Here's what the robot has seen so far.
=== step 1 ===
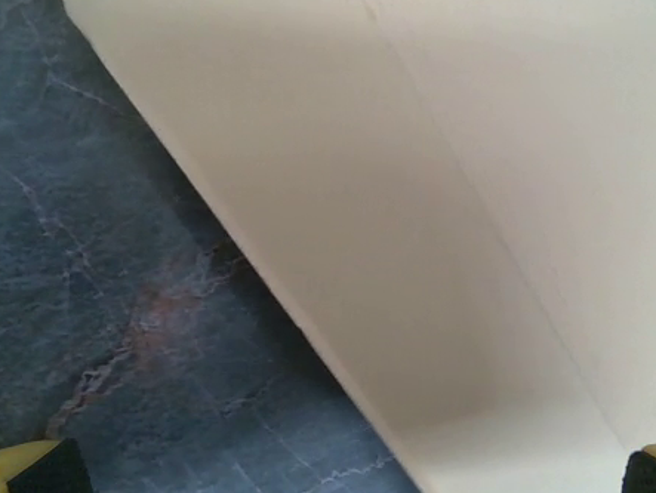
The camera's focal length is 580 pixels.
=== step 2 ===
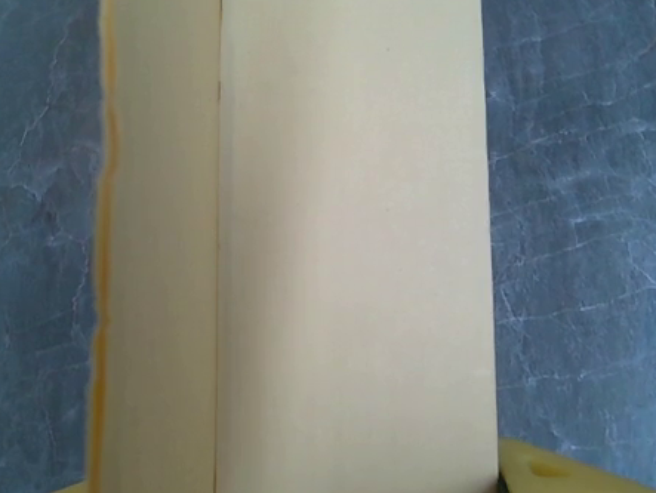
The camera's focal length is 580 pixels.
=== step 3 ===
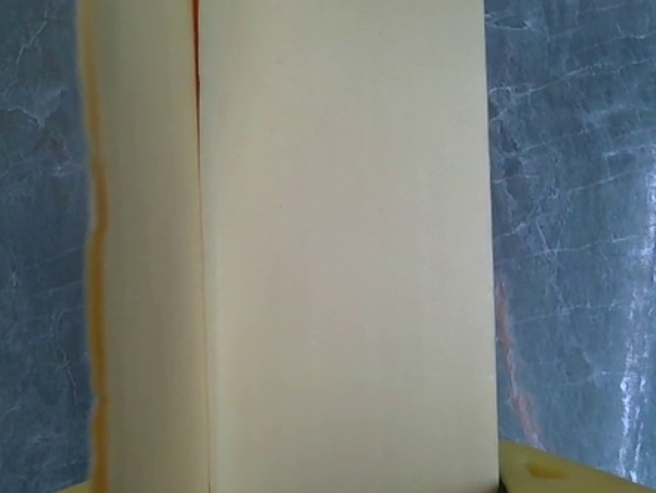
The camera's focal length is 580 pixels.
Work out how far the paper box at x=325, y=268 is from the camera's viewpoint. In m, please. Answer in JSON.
{"result_m": 0.072}
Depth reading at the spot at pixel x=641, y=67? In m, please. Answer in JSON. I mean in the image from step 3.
{"result_m": 0.180}
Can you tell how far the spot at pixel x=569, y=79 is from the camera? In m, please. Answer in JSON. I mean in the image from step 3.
{"result_m": 0.180}
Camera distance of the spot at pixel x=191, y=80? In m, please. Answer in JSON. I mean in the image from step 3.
{"result_m": 0.070}
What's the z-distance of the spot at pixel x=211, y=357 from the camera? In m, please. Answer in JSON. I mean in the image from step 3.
{"result_m": 0.069}
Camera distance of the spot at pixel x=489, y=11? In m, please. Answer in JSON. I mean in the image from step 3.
{"result_m": 0.184}
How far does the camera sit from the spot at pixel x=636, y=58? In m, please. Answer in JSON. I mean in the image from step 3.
{"result_m": 0.180}
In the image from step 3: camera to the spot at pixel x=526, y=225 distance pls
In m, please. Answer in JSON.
{"result_m": 0.177}
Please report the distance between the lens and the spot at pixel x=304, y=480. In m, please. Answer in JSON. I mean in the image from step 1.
{"result_m": 0.116}
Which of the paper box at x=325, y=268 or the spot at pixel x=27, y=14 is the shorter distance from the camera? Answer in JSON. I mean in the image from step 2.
{"result": "paper box at x=325, y=268"}
